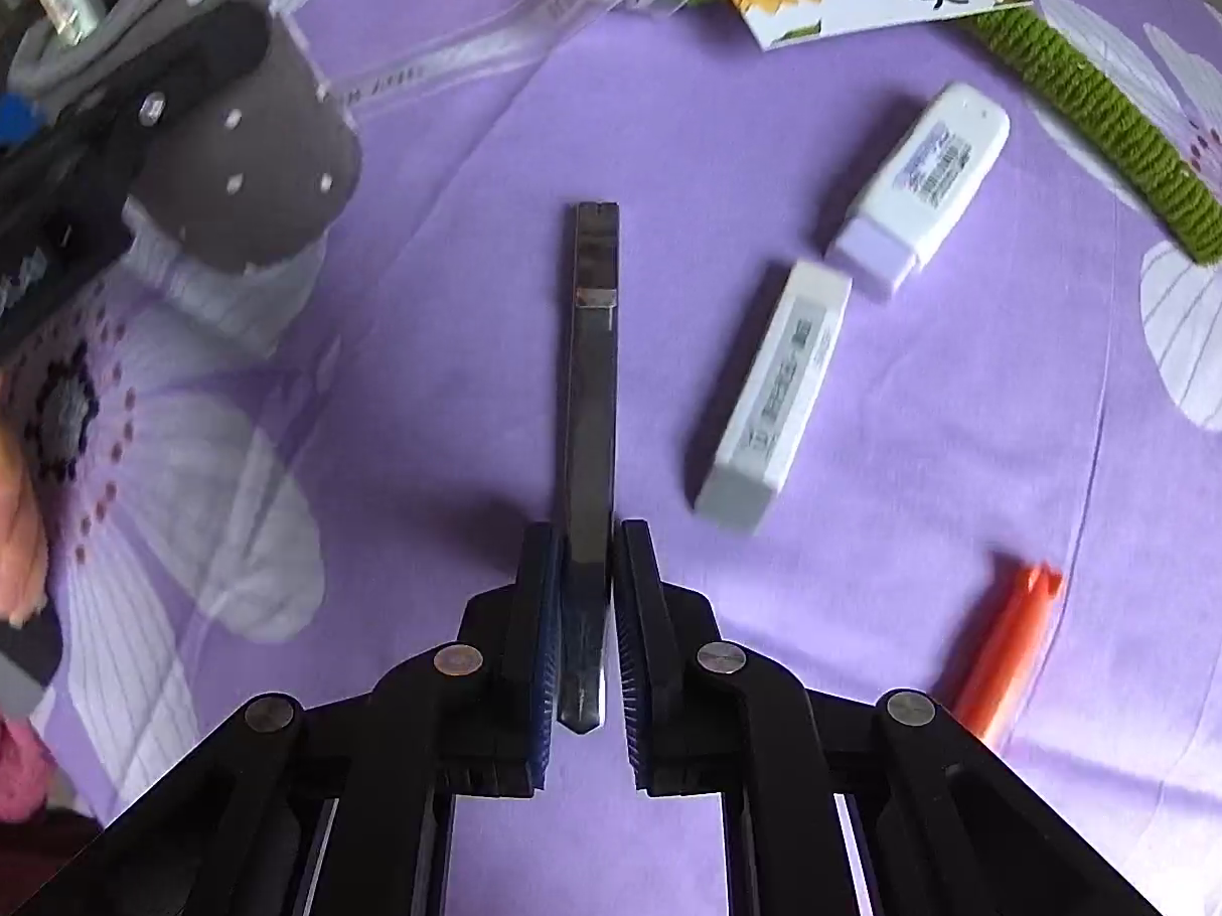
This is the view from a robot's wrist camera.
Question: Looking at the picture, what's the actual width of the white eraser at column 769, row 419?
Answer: 1.6 cm.

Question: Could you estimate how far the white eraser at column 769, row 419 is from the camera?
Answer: 12.8 cm.

